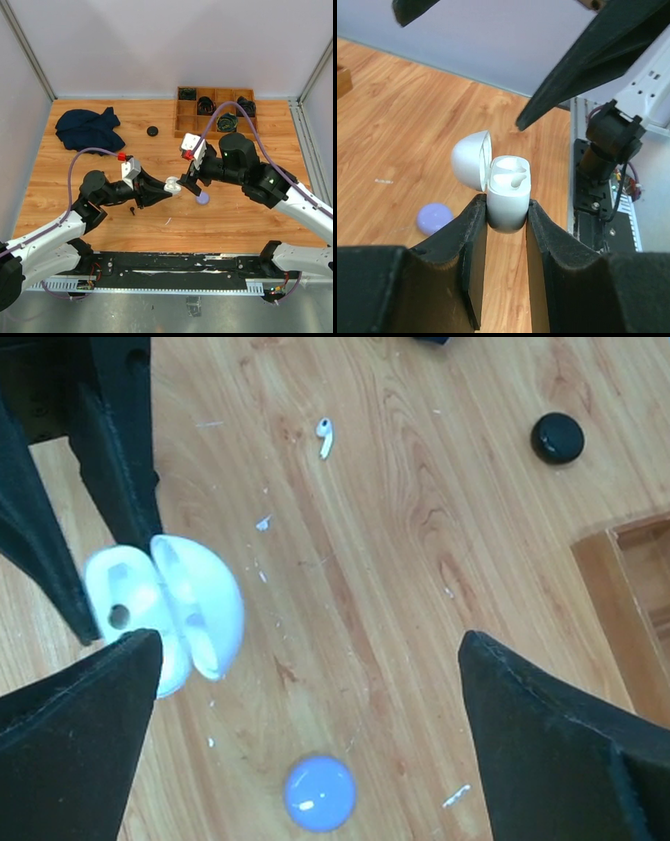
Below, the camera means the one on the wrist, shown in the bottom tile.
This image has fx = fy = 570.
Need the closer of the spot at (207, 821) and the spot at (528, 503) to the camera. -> the spot at (207, 821)
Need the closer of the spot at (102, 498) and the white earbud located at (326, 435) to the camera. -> the spot at (102, 498)
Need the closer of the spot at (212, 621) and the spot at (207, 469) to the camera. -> the spot at (212, 621)
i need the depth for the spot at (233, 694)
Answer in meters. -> 0.412 m
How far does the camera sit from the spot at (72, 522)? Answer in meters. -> 0.412 m
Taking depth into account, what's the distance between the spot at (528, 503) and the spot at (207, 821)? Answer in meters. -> 0.367 m
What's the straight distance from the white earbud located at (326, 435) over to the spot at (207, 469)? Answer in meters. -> 0.103 m
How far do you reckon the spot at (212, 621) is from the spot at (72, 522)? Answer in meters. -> 0.296 m
